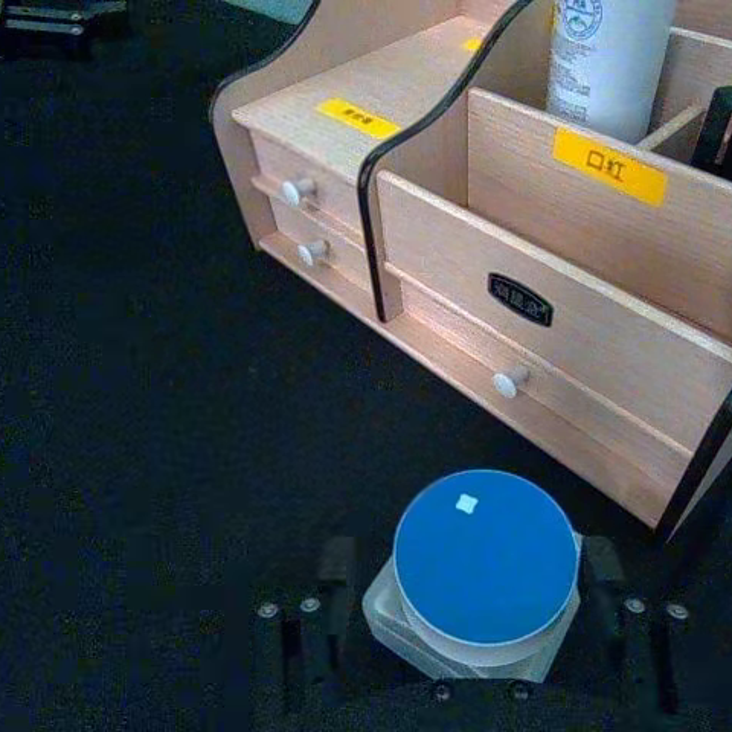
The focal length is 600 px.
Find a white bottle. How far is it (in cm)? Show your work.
Position in the image: (607, 41)
Endpoints: (553, 59), (660, 72)
Span in pixels = sqrt((660 - 553)^2 + (72 - 59)^2) = 108 px
Real span: about 4.3 cm
Distance = focal length * real span / span in pixels = 600 * 4.3 / 108 = 23.9 cm
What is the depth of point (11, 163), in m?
0.445
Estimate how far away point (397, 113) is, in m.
0.294
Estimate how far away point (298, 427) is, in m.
0.276
